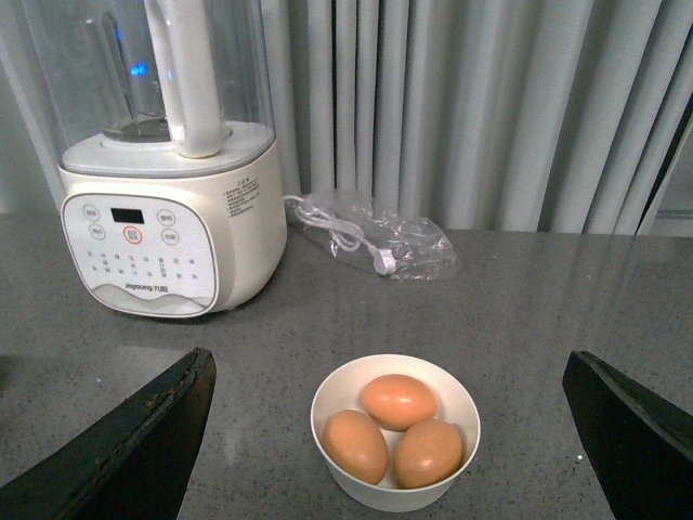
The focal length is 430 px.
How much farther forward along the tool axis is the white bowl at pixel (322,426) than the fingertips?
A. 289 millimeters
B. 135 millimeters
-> B
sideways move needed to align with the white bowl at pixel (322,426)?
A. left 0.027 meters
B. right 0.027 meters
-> A
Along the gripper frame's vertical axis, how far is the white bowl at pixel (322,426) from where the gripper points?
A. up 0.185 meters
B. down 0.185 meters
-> B
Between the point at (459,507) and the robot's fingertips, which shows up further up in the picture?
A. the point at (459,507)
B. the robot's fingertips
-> B
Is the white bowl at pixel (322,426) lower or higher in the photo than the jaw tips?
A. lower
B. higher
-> A
